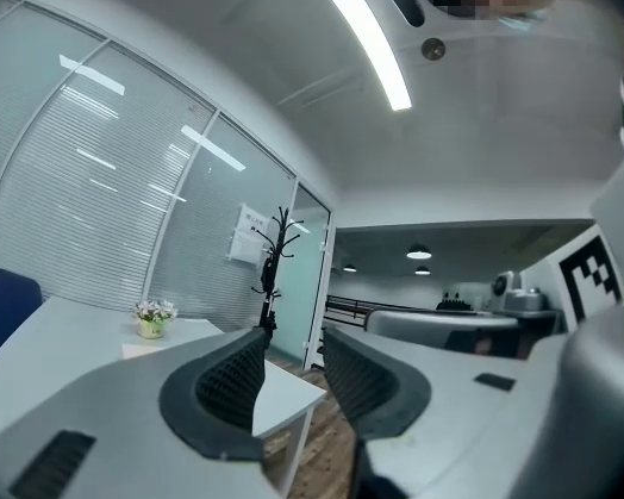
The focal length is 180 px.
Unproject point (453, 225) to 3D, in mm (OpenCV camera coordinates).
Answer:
(1779, -270, 1975)

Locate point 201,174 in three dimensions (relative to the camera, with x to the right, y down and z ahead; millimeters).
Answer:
(-788, -539, 1081)

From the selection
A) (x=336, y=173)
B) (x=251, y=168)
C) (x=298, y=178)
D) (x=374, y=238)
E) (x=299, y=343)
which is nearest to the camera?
(x=251, y=168)

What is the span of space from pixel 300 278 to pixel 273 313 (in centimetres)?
92.8

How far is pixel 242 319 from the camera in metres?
1.41

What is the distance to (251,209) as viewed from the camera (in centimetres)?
147.3

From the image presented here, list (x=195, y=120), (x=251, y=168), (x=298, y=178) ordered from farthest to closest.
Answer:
1. (x=298, y=178)
2. (x=251, y=168)
3. (x=195, y=120)

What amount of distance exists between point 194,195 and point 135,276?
65.8 cm

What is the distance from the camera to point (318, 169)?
7.773 ft

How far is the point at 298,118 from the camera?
6.536ft

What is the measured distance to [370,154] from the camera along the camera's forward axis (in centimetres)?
275.6

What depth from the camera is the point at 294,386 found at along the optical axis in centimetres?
66.4

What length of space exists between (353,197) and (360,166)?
0.61 m

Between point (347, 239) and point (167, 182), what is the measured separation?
4318 mm

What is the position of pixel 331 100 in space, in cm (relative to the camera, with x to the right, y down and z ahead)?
(32.1, -204.0, 202.2)

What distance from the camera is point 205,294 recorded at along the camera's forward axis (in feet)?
3.76

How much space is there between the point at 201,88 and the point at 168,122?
46.4cm

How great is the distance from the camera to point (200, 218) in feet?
3.62

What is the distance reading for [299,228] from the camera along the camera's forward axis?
2.11 metres

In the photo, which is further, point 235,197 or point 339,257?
point 339,257

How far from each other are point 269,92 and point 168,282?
7.075 feet

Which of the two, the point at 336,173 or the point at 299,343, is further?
the point at 336,173

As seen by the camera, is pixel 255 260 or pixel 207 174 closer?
pixel 207 174
